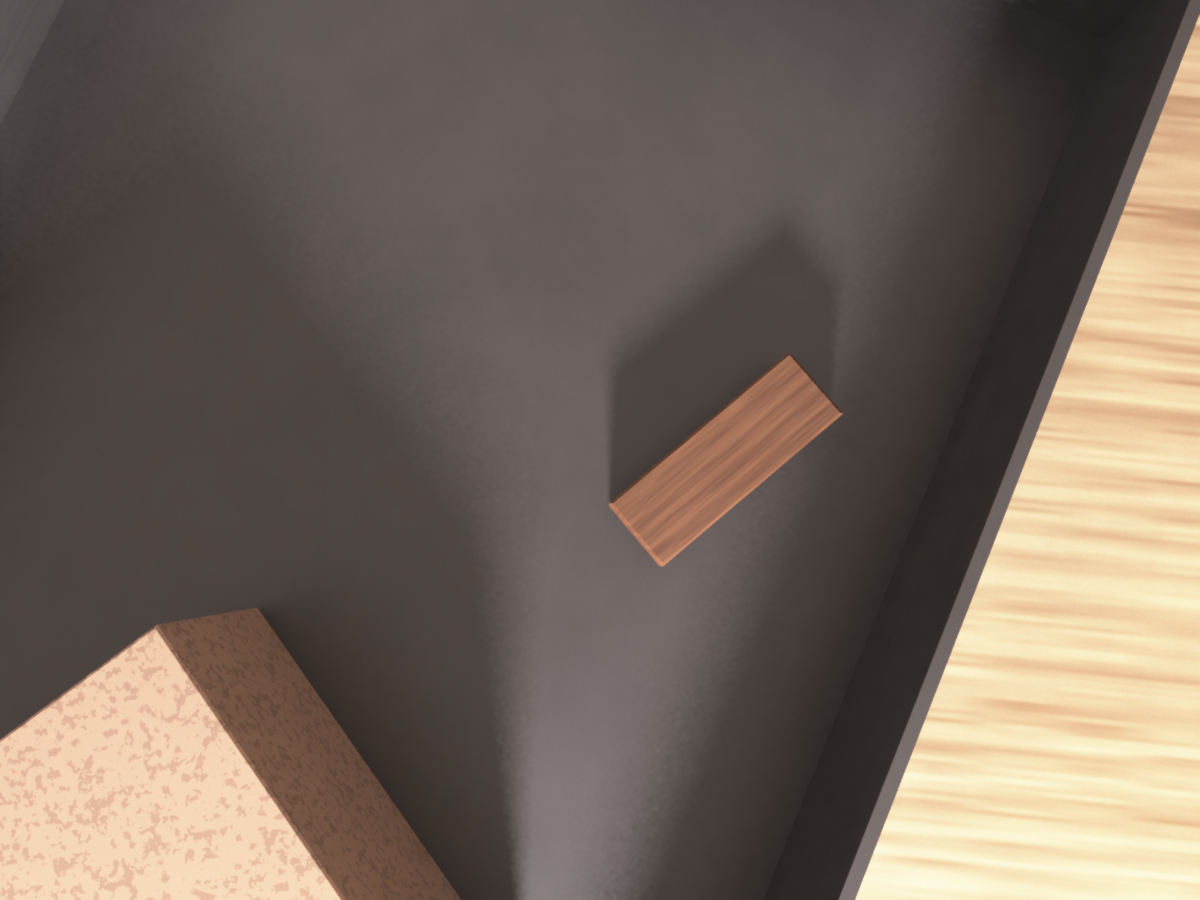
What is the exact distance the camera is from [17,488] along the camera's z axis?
366 millimetres

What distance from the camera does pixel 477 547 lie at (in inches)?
14.26

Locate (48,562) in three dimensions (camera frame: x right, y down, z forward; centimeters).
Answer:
(-21.0, 4.3, 36.3)

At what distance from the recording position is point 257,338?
371 millimetres

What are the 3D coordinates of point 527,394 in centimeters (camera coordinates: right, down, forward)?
(-2.8, -2.1, 36.8)

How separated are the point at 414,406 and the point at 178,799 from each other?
0.158 metres

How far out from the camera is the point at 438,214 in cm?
37.5

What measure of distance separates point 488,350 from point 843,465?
143mm

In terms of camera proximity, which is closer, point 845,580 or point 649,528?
point 649,528

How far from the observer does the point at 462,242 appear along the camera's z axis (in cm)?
37.4

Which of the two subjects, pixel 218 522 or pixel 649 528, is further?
pixel 218 522

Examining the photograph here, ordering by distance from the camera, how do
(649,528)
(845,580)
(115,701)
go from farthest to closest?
(845,580), (649,528), (115,701)

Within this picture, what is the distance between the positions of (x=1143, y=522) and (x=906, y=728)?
5.95 inches

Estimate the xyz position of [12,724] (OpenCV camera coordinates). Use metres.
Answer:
(-0.220, 0.103, 0.357)

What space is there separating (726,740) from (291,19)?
330 millimetres

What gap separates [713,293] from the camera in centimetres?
37.1

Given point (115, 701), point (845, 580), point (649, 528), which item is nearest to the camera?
point (115, 701)

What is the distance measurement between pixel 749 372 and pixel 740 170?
81mm

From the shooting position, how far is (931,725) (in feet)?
1.170

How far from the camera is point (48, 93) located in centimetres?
38.2

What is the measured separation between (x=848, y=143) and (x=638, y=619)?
0.203 m

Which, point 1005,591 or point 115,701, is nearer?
point 115,701

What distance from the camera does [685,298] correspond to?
1.217 ft
